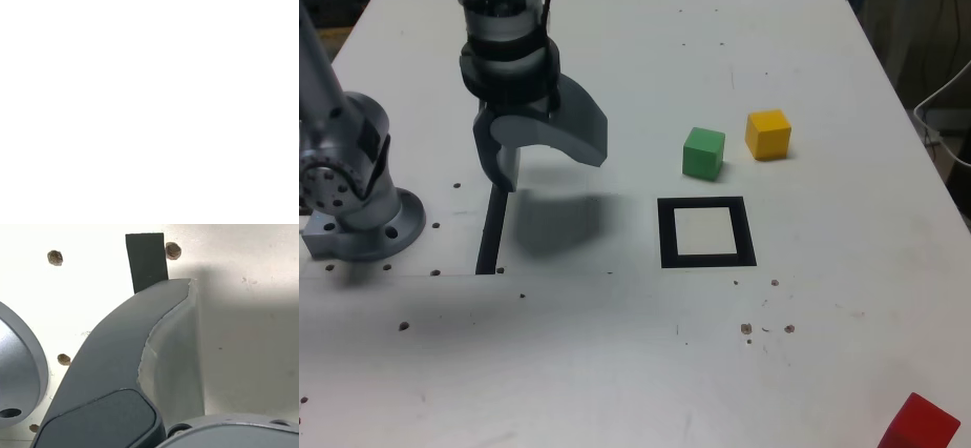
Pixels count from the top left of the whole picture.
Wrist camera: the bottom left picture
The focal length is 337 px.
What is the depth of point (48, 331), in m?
0.202
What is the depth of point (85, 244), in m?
0.176
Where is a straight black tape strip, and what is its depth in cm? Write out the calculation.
Location: (145, 261)
Endpoints: (129, 263), (166, 259)
Span in the image = sqrt((166 - 129)^2 + (263 - 259)^2) = 37 px
Actual span: about 2.0 cm
Depth = focal length * actual span / span in the image = 337 * 2.0 / 37 = 18.2 cm
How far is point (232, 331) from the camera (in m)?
0.192
